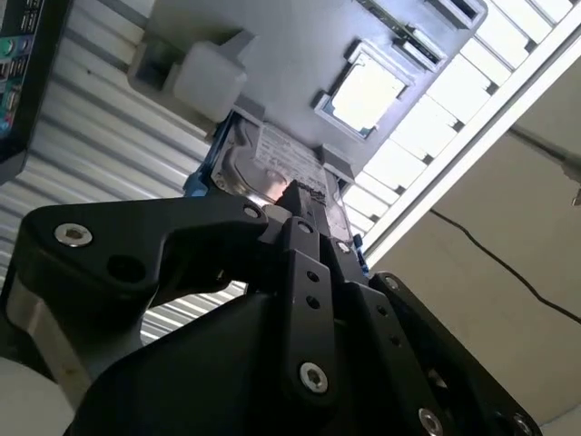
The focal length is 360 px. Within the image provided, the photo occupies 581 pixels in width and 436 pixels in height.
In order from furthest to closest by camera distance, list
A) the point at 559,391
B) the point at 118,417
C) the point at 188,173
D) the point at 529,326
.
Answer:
the point at 559,391 > the point at 529,326 > the point at 188,173 > the point at 118,417

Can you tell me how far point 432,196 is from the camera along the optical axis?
1.194 ft

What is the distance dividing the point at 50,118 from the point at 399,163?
1.063ft

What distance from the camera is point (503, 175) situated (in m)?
1.245

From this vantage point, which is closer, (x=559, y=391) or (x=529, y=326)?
(x=529, y=326)

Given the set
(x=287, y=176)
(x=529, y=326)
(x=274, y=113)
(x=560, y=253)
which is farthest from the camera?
(x=529, y=326)

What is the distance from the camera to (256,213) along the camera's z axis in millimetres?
112

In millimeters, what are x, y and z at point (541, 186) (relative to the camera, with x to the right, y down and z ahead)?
(896, -123, 1270)

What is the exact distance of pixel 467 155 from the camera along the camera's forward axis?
342mm

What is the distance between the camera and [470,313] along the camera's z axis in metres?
1.637

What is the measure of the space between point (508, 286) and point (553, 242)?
0.851 ft

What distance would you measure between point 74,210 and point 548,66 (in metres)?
0.371

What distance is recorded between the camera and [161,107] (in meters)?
0.314

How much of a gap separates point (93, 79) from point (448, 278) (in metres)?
1.516

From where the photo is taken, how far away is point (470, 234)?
1.381 m

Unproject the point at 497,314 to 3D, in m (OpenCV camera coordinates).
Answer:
(0.951, 0.432, 1.640)

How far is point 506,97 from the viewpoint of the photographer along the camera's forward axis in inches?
12.41

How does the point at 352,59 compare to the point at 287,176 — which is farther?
the point at 352,59

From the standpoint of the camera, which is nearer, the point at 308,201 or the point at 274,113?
the point at 308,201

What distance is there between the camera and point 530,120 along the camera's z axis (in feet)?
3.718

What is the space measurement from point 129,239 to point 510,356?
7.175 ft

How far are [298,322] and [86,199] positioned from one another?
360mm

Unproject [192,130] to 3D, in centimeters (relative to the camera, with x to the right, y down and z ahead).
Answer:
(-9.0, -8.3, 32.6)
